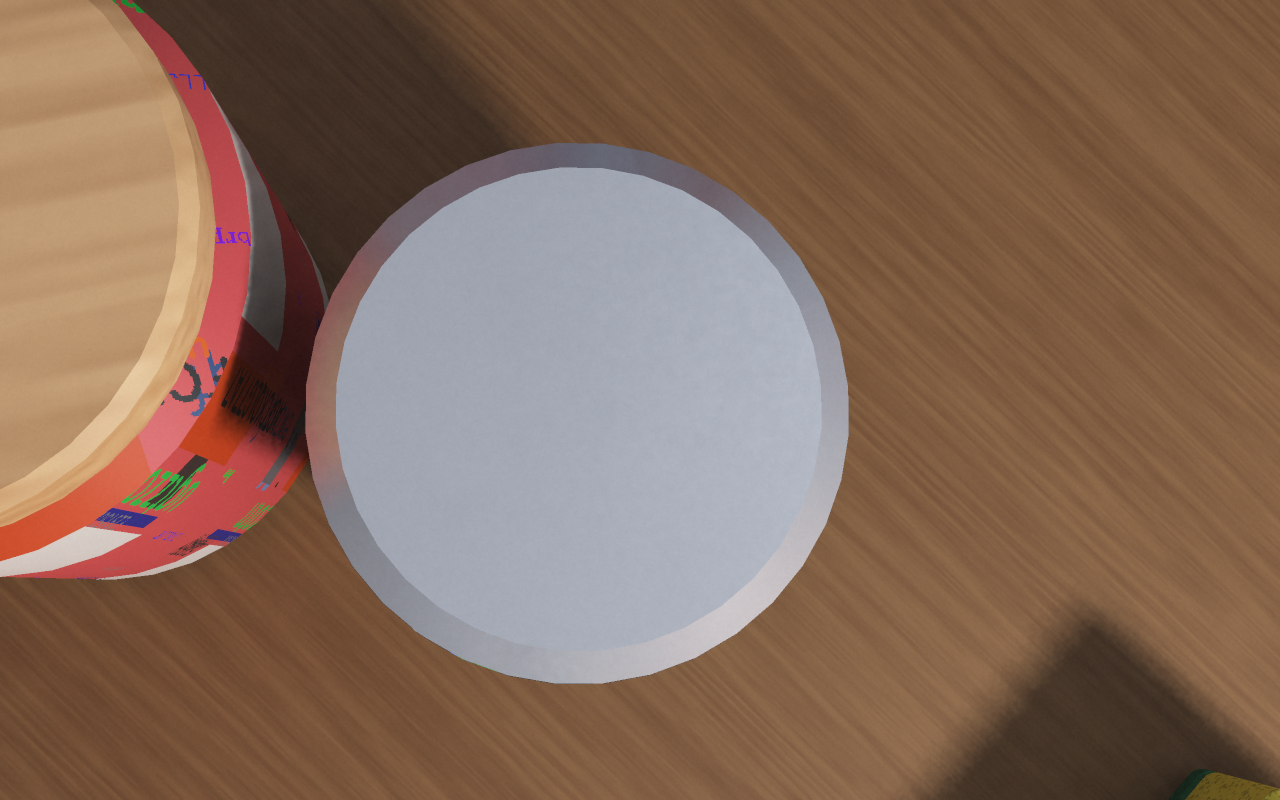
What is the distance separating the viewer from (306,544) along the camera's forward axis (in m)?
0.336

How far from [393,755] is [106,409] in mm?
142

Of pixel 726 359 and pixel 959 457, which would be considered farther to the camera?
pixel 959 457

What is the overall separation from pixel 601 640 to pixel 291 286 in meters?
0.084

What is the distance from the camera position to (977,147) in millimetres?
351

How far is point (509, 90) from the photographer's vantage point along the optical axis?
0.347 metres

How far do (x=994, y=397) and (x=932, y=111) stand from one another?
0.184ft

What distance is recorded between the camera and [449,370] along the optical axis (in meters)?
0.218

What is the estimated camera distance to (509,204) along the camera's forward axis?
221 millimetres

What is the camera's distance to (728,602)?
218 millimetres

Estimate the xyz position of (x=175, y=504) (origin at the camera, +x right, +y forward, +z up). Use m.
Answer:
(-0.064, 0.254, -0.014)

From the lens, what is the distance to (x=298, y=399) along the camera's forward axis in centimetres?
29.3

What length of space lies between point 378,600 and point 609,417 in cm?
12.9

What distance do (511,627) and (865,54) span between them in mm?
175

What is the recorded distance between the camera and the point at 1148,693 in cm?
34.3

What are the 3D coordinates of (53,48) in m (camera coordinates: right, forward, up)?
(-0.067, 0.210, 0.040)

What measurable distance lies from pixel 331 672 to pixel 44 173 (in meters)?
0.147

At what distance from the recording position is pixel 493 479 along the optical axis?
0.217m

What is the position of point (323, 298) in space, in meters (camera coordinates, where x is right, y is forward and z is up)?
(-0.055, 0.320, 0.018)

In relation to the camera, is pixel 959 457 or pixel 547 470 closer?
pixel 547 470
